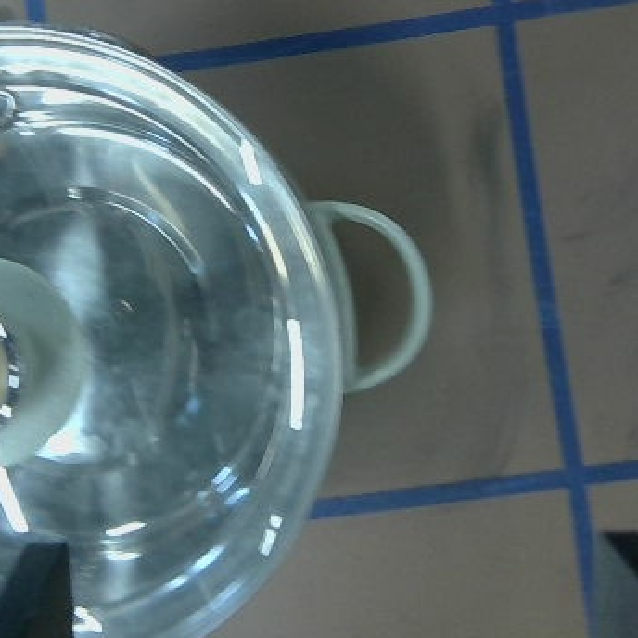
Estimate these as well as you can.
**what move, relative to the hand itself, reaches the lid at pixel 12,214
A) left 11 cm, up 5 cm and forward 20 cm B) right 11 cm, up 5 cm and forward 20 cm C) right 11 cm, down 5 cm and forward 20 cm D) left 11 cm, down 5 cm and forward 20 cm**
A) left 11 cm, up 5 cm and forward 20 cm

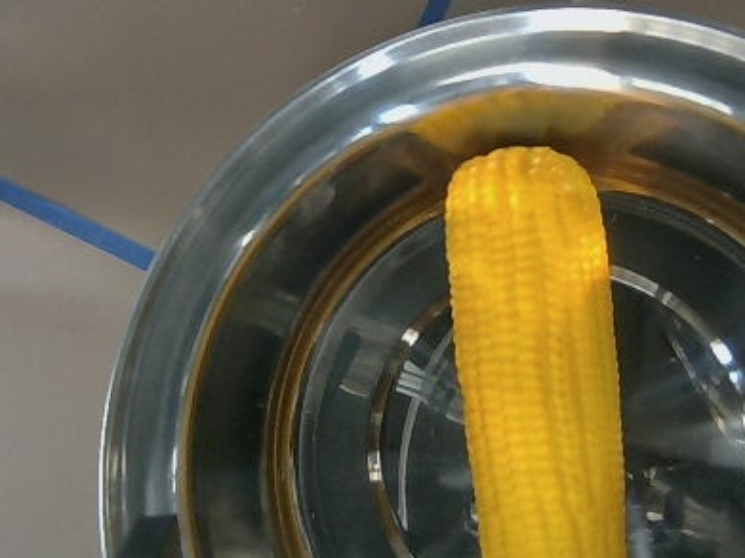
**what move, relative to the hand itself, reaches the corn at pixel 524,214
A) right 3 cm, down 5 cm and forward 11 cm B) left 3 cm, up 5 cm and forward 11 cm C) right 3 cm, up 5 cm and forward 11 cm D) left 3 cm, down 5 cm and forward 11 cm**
C) right 3 cm, up 5 cm and forward 11 cm

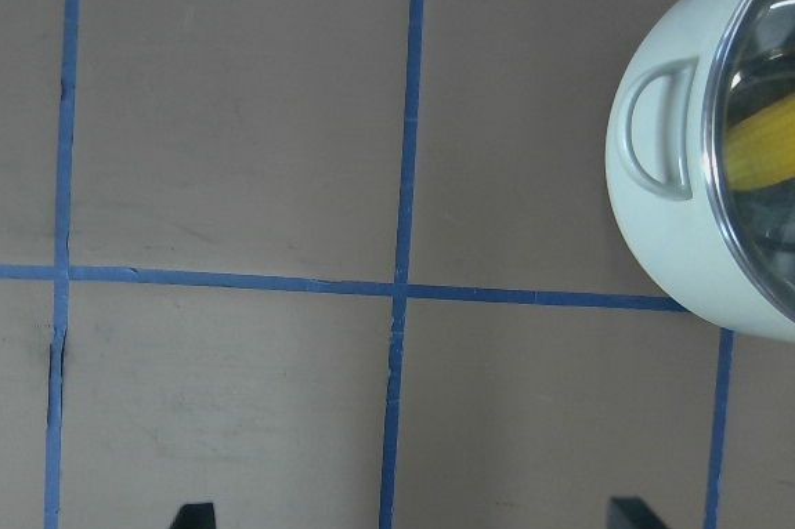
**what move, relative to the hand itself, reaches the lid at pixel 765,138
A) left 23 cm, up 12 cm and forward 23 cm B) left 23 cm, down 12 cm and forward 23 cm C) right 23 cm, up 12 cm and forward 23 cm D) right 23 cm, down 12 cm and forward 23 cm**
C) right 23 cm, up 12 cm and forward 23 cm

